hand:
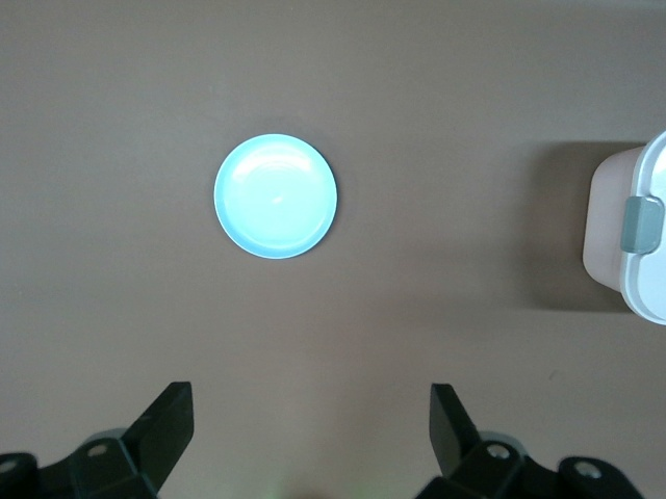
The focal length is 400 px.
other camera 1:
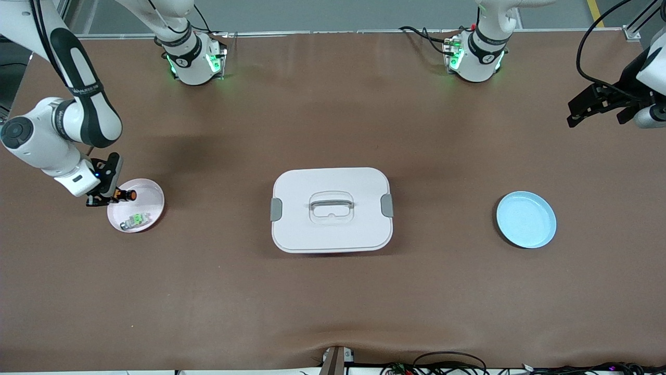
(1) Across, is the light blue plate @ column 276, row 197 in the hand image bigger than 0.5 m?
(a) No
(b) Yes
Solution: (a) No
